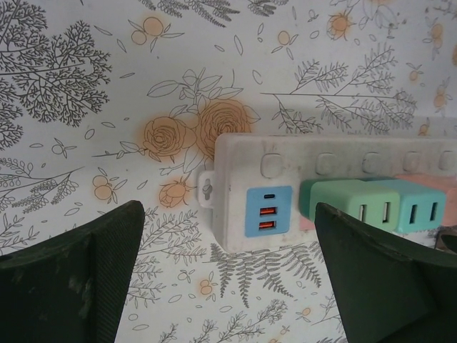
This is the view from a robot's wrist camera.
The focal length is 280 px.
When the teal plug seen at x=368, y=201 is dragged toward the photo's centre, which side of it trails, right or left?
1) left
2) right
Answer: 2) right
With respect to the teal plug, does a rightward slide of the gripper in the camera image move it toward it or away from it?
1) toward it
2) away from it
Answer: 1) toward it
